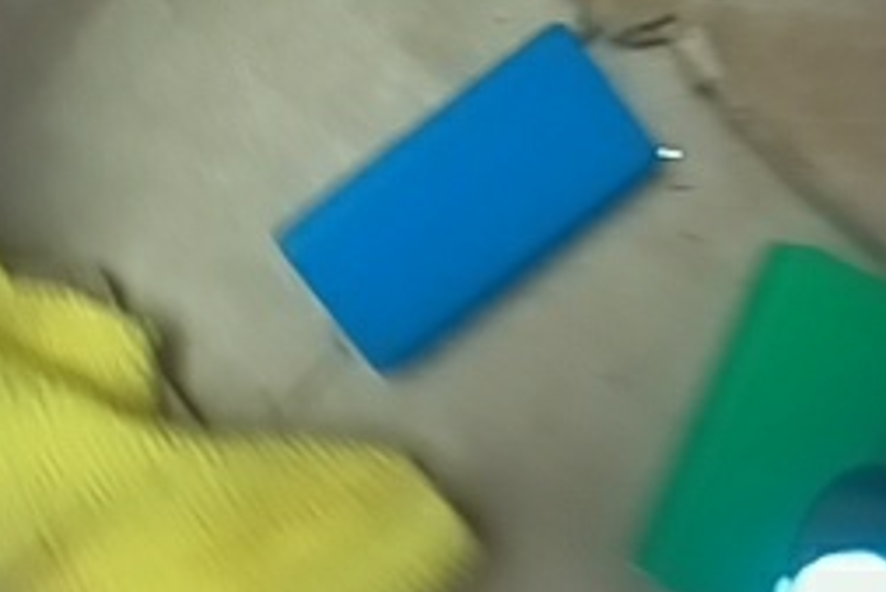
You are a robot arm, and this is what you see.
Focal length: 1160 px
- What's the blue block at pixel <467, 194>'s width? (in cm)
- about 3.1 centimeters
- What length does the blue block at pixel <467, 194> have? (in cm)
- about 6.0 centimeters
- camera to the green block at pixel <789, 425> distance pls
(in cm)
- about 18.4 centimeters
